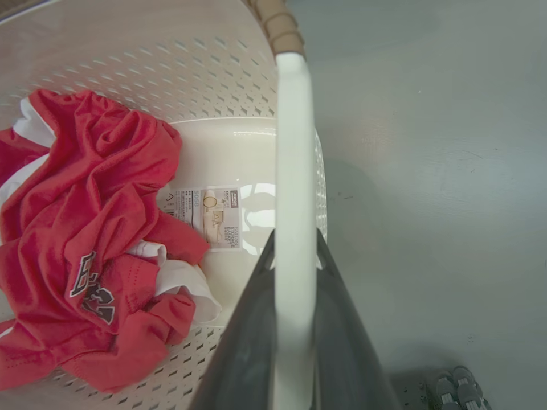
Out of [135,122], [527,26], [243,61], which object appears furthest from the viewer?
[527,26]

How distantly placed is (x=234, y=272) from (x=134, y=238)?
0.087m

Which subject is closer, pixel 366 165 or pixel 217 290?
pixel 217 290

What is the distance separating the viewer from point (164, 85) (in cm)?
22.7

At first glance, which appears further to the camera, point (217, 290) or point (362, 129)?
point (362, 129)

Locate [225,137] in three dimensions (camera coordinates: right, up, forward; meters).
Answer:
(-0.042, 0.059, 0.263)

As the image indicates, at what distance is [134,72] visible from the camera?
218 millimetres

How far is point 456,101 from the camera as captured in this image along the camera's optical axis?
32.3 centimetres

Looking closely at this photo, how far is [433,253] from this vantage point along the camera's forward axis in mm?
329

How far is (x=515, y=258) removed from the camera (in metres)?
0.290

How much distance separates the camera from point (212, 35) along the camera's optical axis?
0.170 meters

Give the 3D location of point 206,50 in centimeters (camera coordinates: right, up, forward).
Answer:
(-4.0, 9.3, 18.4)

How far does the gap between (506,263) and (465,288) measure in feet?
0.180

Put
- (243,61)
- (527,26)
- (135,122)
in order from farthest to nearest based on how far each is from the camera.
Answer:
(527,26) > (135,122) > (243,61)

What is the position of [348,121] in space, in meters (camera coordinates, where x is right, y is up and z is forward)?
(0.099, 0.109, 0.371)

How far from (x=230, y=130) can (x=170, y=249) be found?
0.372ft

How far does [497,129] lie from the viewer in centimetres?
30.7

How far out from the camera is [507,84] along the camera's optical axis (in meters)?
0.302

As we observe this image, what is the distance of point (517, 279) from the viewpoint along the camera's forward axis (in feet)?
0.946

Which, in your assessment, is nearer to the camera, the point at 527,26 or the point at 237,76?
the point at 237,76

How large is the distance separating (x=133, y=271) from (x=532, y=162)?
16.41 inches

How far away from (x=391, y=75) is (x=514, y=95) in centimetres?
14.2

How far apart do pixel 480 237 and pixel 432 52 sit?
0.232 meters
